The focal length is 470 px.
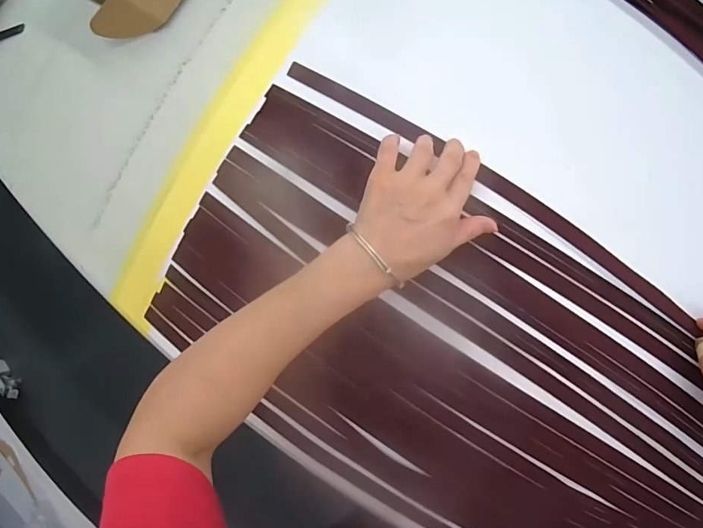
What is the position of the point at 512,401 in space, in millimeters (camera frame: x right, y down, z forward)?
(142, 122, 382)

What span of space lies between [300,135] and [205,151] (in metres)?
0.10

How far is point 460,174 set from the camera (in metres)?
0.37

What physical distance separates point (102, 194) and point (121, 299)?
0.12 m

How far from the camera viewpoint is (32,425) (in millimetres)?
1407

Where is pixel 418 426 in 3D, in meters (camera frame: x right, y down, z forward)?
(0.059, 0.148, 0.401)

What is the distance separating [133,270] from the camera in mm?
470

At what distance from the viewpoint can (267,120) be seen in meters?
0.43

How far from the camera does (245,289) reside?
44.9 centimetres

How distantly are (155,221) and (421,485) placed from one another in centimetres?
37.9

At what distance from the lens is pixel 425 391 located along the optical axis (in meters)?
0.40

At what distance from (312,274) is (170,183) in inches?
8.83

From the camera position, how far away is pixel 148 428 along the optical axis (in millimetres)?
280

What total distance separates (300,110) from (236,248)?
5.74 inches

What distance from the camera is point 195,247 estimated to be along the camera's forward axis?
17.84 inches

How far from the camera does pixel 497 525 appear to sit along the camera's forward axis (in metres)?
0.38

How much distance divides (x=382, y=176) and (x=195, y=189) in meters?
0.21

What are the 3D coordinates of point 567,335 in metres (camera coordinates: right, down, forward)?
(0.185, 0.062, 0.367)
